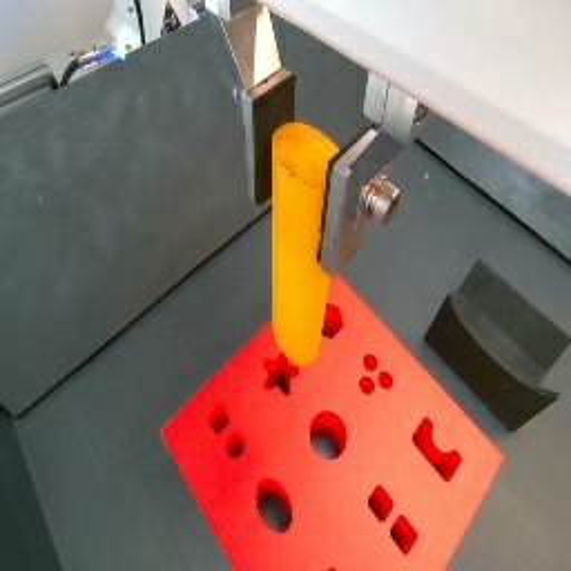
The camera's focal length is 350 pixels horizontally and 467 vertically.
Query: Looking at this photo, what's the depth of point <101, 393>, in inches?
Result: Around 15 inches.
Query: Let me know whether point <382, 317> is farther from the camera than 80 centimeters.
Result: Nope.
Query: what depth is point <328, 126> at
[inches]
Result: Around 21 inches.
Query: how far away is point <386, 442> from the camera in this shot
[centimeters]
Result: Around 33 centimeters.
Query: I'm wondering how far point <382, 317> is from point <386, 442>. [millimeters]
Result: Around 144 millimeters.
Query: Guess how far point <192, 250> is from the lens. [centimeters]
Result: Around 46 centimeters.
